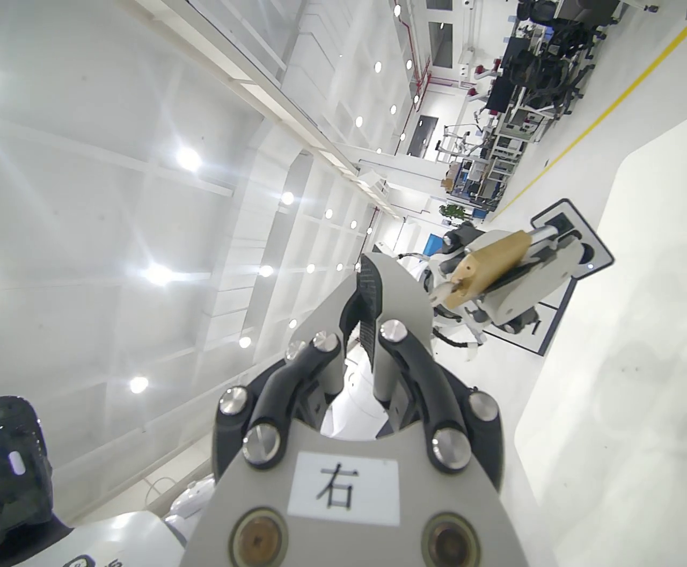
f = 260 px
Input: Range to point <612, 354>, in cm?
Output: 31.8 centimeters.
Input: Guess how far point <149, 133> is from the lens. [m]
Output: 3.309 meters.
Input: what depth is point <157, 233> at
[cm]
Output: 382.5 centimeters.
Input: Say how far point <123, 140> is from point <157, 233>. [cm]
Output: 132.6 centimeters.
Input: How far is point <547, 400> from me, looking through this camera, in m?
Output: 0.428 meters.
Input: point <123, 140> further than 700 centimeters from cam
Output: No.
